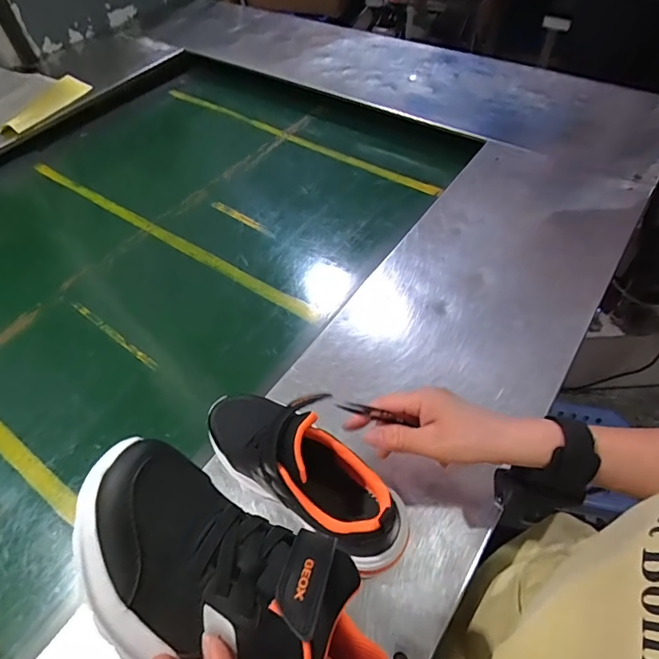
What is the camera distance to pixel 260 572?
257mm

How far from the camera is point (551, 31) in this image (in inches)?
47.53

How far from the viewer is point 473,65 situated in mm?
869

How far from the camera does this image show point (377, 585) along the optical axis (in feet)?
1.33

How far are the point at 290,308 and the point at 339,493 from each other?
0.28 meters

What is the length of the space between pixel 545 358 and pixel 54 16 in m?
1.22

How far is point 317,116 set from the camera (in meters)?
0.94

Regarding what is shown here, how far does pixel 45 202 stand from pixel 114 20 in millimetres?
492

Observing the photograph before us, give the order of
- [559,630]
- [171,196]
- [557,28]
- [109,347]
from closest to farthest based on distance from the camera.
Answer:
[559,630], [109,347], [557,28], [171,196]

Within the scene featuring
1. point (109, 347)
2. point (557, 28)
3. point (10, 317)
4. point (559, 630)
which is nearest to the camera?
point (559, 630)

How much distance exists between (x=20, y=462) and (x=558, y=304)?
25.59 inches

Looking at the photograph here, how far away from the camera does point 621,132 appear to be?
810 millimetres

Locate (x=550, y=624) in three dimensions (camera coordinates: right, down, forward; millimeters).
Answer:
(134, 179, 282)

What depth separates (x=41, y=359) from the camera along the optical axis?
603mm

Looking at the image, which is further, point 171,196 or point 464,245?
point 171,196

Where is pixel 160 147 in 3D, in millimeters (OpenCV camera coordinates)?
(-515, -556, 1411)

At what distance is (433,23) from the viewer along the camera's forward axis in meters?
1.74

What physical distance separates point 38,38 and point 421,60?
32.99 inches

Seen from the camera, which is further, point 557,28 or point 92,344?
point 557,28

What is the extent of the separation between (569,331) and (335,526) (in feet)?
1.19

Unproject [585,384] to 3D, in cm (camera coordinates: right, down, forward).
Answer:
(65.0, 14.0, 117.5)

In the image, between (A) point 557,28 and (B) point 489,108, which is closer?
(B) point 489,108

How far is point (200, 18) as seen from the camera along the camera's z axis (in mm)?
1060
